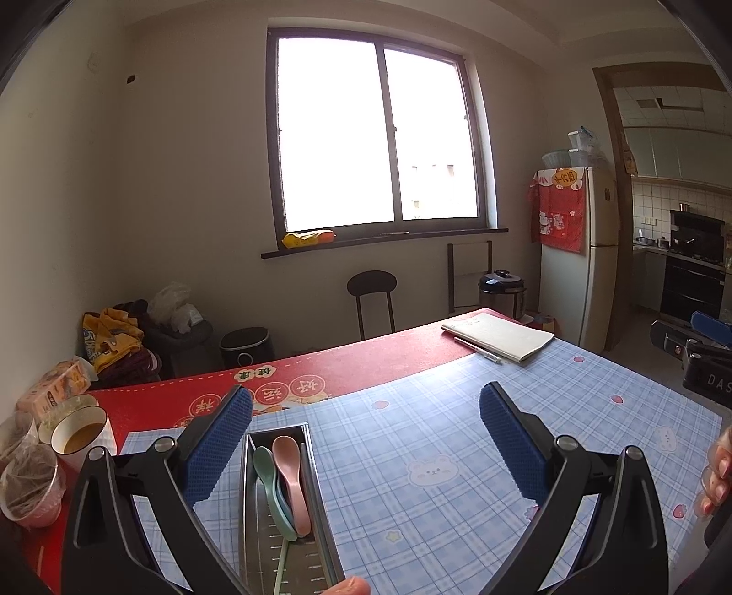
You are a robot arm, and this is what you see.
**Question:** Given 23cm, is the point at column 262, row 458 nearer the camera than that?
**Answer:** nope

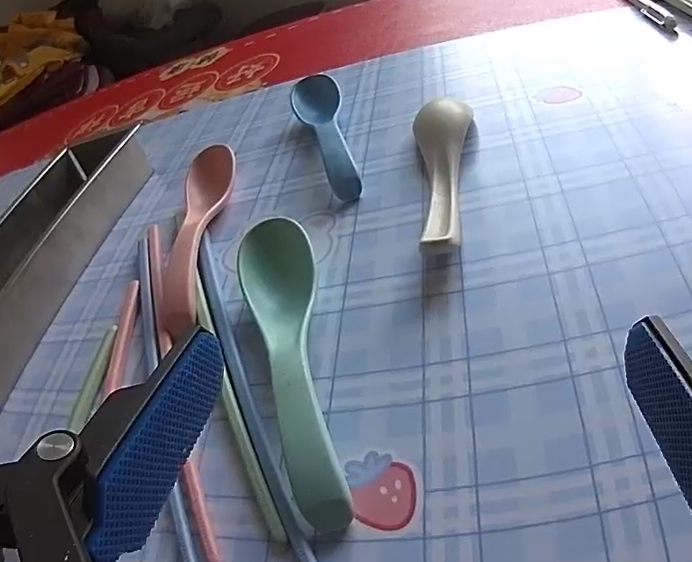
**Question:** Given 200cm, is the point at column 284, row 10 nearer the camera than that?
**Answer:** yep

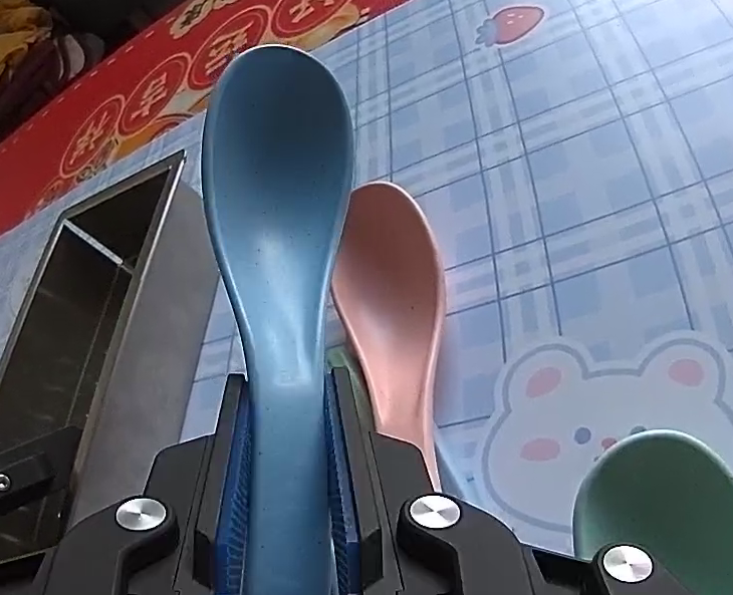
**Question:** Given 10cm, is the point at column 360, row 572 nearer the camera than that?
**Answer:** yep

